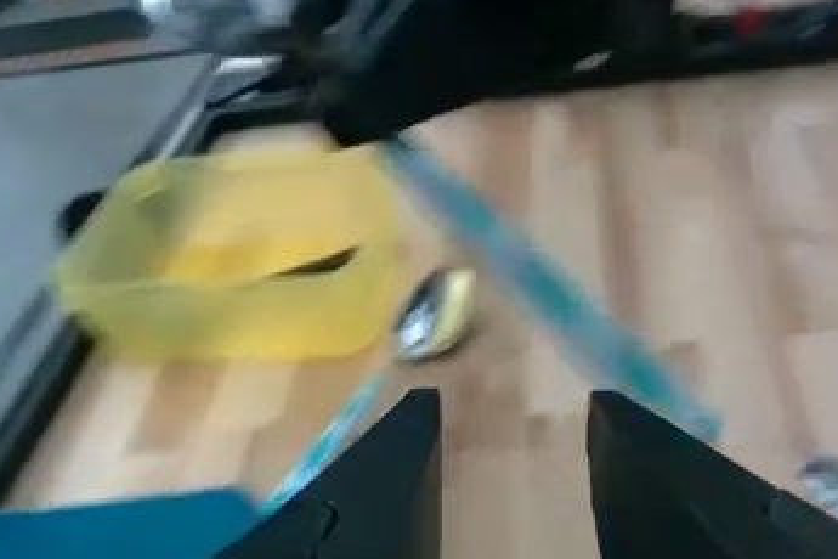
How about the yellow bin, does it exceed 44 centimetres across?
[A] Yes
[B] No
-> [B]
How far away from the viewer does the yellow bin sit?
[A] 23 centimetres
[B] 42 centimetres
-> [B]
